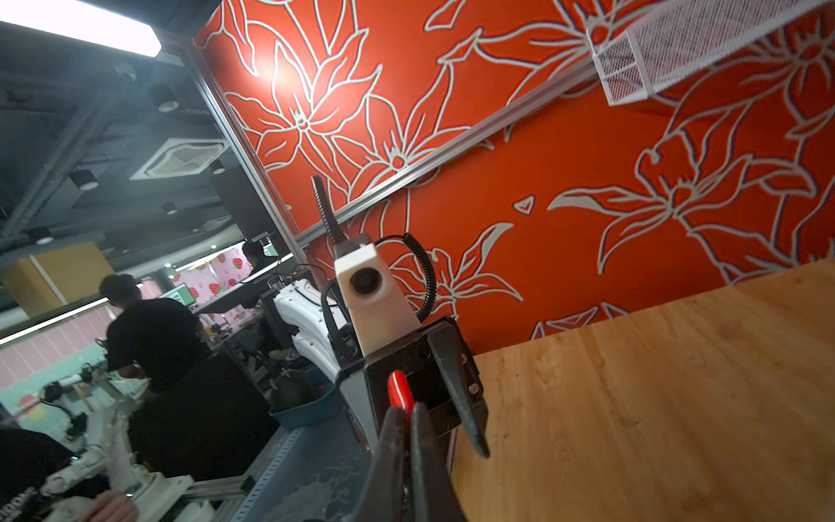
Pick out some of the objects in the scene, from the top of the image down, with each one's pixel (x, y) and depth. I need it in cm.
1. white wire basket: [677, 39], 36.7 cm
2. computer monitor: [233, 186], 92.0 cm
3. blue plastic bin: [329, 403], 75.6 cm

